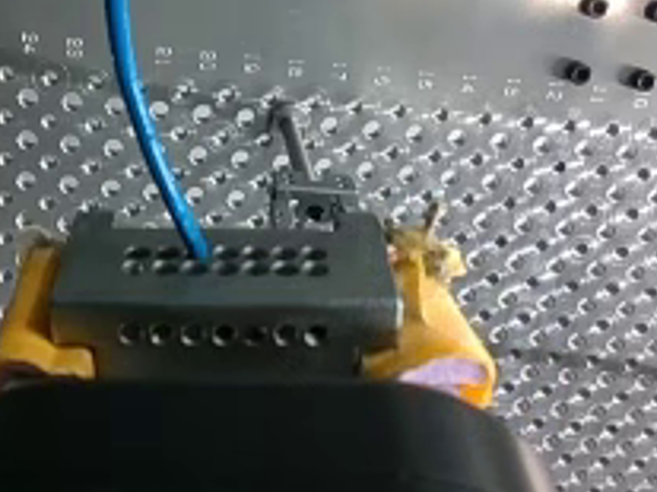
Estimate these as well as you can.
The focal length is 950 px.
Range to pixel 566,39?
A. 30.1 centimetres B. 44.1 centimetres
B. 44.1 centimetres
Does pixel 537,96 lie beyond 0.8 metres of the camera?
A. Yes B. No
B. No
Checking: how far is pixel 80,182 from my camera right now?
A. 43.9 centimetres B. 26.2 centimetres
A. 43.9 centimetres
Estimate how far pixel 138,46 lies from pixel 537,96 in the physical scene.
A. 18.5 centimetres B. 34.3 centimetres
A. 18.5 centimetres
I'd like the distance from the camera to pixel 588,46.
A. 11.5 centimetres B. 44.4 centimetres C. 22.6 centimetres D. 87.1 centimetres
B. 44.4 centimetres
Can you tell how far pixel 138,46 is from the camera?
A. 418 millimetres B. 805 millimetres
A. 418 millimetres
